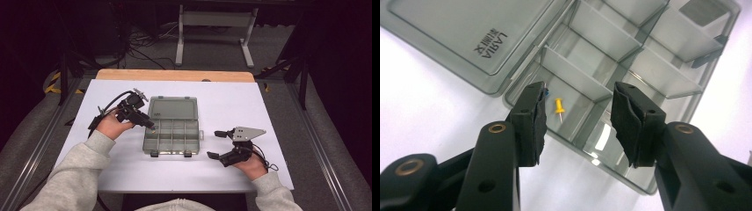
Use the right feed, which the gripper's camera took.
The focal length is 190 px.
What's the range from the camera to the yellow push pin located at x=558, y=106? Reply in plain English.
The scene depth at the yellow push pin located at x=558, y=106 is 17.0 centimeters.
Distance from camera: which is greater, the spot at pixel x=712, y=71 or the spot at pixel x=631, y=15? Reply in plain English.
For the spot at pixel x=712, y=71 versus the spot at pixel x=631, y=15, the deeper object is the spot at pixel x=631, y=15.
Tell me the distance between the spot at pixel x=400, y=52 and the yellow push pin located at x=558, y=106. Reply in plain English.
Going straight from the spot at pixel x=400, y=52 to the yellow push pin located at x=558, y=106 covers 13.9 centimeters.
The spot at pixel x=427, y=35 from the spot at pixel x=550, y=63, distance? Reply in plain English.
The vector from the spot at pixel x=427, y=35 to the spot at pixel x=550, y=63 has a length of 10.4 centimeters.
